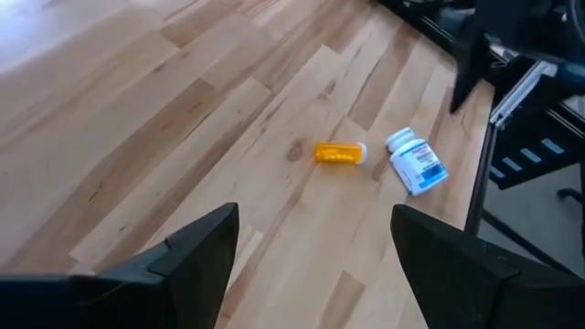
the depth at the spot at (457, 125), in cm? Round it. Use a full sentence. The spot at (457, 125) has a depth from the camera of 50 cm.
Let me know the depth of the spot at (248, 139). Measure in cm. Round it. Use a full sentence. The camera sees the spot at (248, 139) at a depth of 35 cm.
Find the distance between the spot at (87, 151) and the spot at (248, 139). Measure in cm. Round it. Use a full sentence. The estimated distance from the spot at (248, 139) to the spot at (87, 151) is 16 cm.
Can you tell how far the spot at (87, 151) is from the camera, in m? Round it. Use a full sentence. The camera sees the spot at (87, 151) at a depth of 0.29 m.
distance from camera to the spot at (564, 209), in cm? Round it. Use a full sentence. The range from the camera to the spot at (564, 209) is 182 cm.
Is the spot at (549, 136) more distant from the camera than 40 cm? yep
